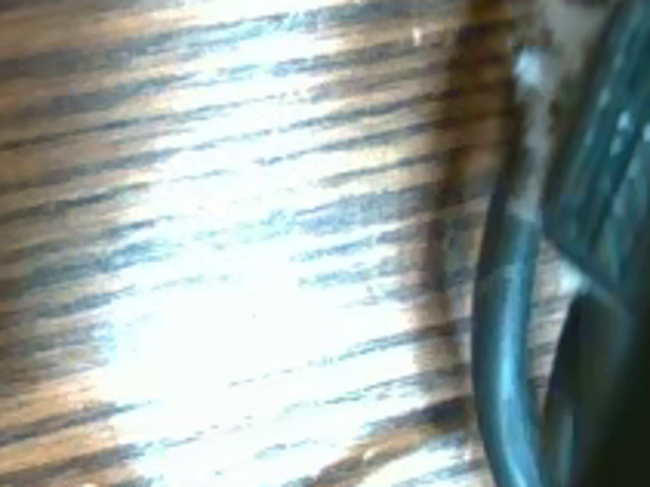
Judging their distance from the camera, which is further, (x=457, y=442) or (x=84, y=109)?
(x=457, y=442)

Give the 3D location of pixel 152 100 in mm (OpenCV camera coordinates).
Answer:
(-12, -10, 71)

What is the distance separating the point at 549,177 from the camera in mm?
81

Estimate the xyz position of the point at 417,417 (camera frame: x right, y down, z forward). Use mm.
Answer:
(8, 16, 90)

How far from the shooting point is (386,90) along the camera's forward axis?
0.078 m

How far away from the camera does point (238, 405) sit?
8.3 centimetres

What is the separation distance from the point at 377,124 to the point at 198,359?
0.075ft

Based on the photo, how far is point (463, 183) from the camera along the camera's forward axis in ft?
0.274

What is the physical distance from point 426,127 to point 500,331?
19 millimetres

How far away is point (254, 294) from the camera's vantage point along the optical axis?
0.080 m

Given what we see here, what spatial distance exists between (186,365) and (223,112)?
0.067 ft

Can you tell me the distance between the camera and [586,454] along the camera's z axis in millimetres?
92

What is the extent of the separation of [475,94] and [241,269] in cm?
2.2

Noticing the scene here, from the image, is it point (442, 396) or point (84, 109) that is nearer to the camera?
point (84, 109)

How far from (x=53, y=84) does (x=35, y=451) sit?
0.096 feet

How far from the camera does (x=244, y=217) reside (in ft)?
0.252

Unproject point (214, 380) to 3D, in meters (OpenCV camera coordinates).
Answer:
(-0.009, 0.011, 0.081)

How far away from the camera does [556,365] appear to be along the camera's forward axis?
0.092 meters

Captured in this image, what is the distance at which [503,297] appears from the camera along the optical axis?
8.7 centimetres
